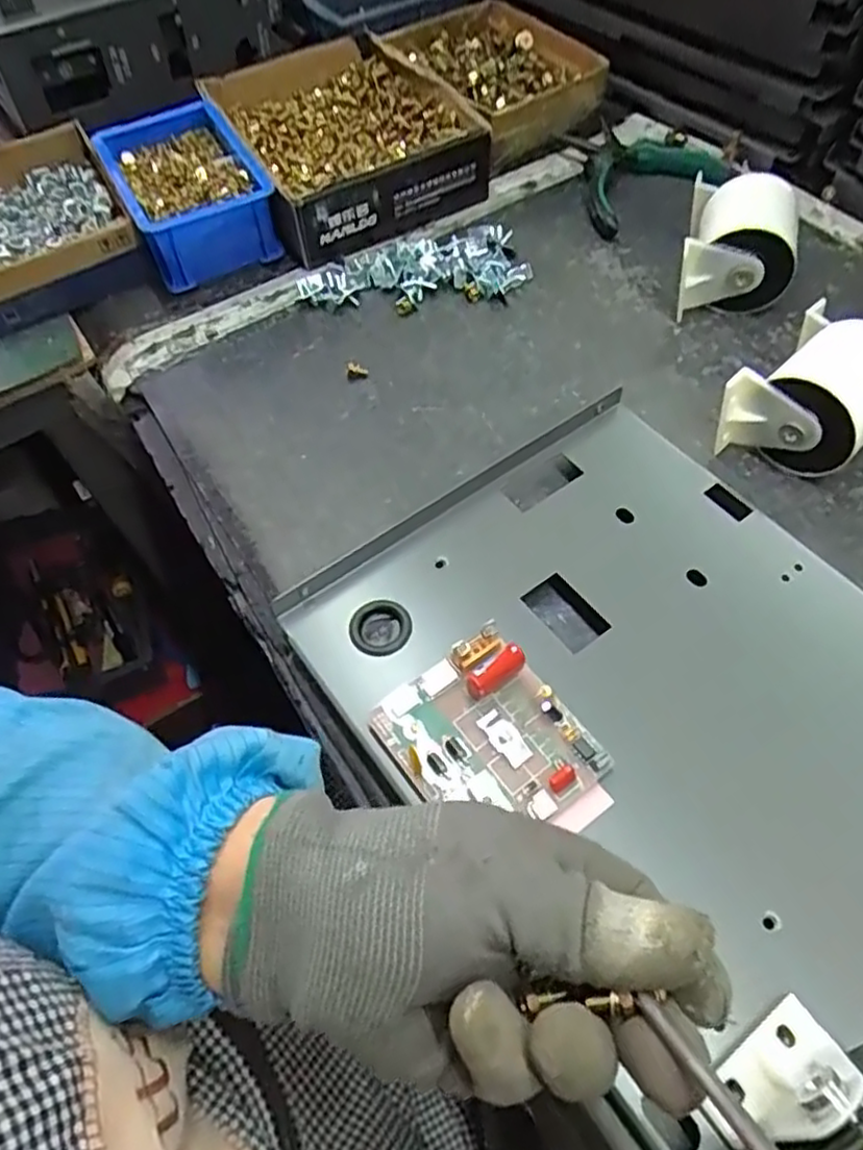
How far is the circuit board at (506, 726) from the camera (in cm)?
29.9
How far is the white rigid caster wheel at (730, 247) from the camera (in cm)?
46.8
